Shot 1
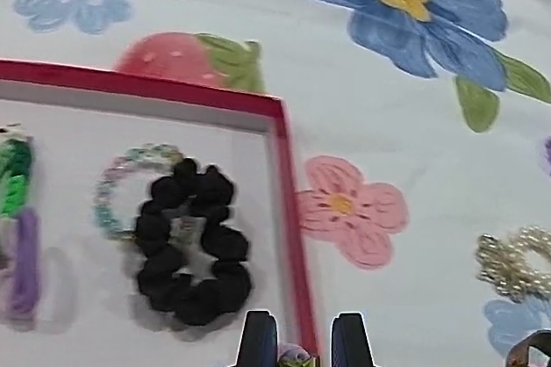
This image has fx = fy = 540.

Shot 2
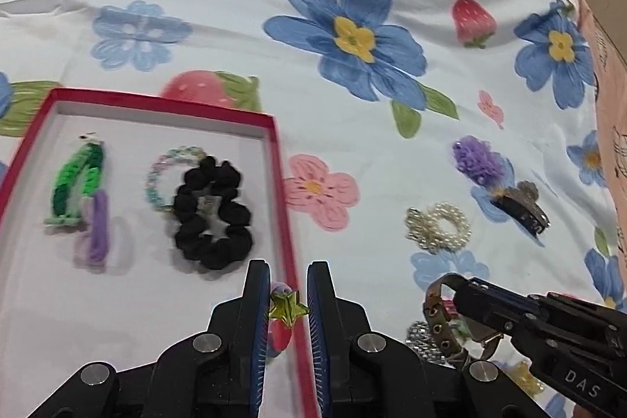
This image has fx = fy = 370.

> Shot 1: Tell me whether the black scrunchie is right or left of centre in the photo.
left
